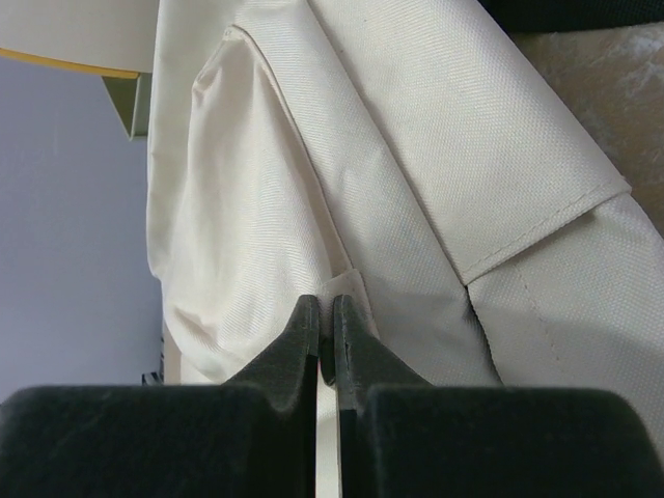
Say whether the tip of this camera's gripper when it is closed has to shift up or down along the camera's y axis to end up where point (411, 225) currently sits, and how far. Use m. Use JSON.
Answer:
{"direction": "up", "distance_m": 0.025}

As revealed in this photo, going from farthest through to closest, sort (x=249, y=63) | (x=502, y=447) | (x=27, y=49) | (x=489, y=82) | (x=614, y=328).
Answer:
(x=27, y=49) > (x=249, y=63) > (x=489, y=82) > (x=614, y=328) > (x=502, y=447)

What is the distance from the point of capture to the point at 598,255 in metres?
0.112

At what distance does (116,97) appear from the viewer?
0.393m

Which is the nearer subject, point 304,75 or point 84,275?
point 304,75

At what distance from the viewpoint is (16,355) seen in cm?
64.6

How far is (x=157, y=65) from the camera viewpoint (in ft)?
0.763

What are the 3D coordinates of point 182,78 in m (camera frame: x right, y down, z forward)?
(-0.078, -0.089, 0.237)

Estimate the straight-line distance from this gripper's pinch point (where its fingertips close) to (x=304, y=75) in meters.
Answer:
0.091

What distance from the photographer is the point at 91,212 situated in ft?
2.135

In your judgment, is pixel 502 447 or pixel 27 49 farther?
pixel 27 49

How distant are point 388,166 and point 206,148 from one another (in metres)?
0.107

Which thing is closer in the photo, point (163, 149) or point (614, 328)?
point (614, 328)

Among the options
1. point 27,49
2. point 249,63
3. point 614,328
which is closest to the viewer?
point 614,328

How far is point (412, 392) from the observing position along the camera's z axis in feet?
0.110

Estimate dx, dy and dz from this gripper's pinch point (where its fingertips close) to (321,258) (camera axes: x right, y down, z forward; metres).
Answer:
(-0.002, -0.014, 0.004)

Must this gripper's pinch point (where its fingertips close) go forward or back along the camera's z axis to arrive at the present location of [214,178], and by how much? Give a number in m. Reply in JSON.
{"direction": "forward", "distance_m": 0.076}

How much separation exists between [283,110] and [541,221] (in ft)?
0.374

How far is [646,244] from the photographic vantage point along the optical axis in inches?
4.12

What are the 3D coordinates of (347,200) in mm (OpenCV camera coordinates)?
(5, -17, 161)

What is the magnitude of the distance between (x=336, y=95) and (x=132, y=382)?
744 mm

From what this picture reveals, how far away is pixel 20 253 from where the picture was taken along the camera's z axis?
614 mm

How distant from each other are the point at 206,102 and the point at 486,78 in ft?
0.446

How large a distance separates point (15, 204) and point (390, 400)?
0.708 m

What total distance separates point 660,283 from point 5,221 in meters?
0.709

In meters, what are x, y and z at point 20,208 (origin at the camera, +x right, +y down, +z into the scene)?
(-0.417, -0.055, 0.599)

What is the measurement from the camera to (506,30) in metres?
0.185
